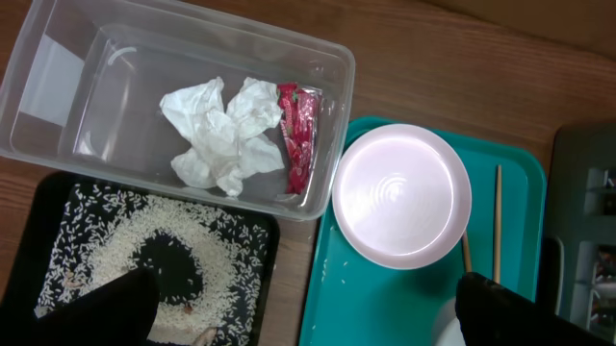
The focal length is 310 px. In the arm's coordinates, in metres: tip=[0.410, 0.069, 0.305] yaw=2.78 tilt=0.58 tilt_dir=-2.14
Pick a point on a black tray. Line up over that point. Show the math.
Black tray: pixel (26, 279)
Spot straight below the gripper: (276, 228)
Offset right in the picture ≈ -0.282 m
Offset up in the picture ≈ -0.057 m
Picture right, in the arm's axes = (cos(yaw), sin(yaw)) = (cos(2.78), sin(2.78)) = (-0.935, 0.354)
Picture up, in the arm's axes = (-sin(yaw), cos(yaw)) = (-0.354, -0.935)
Move = offset right · picture right + offset up · picture up = -0.282 · (-0.935, 0.354) + (-0.057) · (-0.354, -0.935) = (0.284, -0.047) m
Goal = tip + move = (0.410, 0.069) + (0.284, -0.047) = (0.694, 0.022) m
Distance to move = √(0.284² + (-0.047)²) = 0.288 m
Lined up already (within 0.02 m)? 0.288 ≥ 0.02, so no
